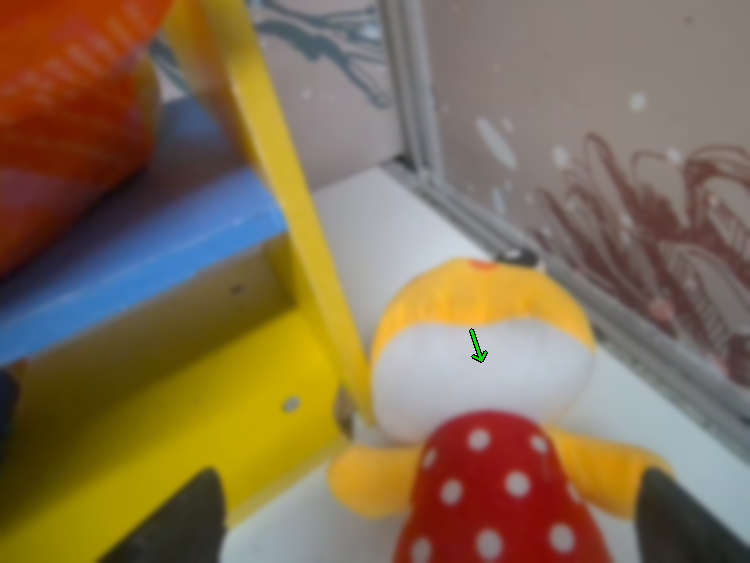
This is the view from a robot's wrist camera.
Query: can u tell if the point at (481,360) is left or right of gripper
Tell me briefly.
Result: Right!
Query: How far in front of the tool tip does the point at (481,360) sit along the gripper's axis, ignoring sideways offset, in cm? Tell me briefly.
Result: 7.2 centimetres in the pointing direction.
